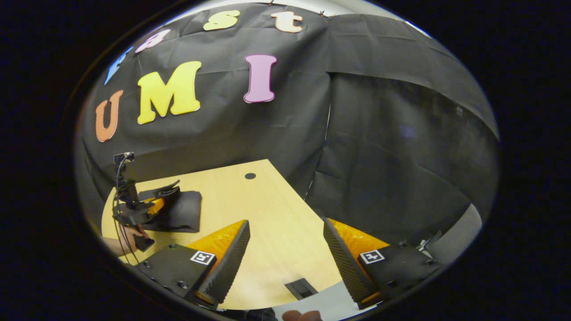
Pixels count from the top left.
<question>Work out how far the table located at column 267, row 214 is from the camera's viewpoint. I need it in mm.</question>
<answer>446 millimeters</answer>
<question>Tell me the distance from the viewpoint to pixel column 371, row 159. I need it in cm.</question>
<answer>70 centimeters</answer>
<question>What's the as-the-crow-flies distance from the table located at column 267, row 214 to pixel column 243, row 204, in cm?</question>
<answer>11 centimeters</answer>
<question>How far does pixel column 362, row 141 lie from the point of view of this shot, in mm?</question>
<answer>727 millimeters</answer>
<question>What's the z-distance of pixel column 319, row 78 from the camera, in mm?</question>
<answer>720 millimeters</answer>
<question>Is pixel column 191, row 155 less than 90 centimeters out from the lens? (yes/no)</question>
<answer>Yes</answer>
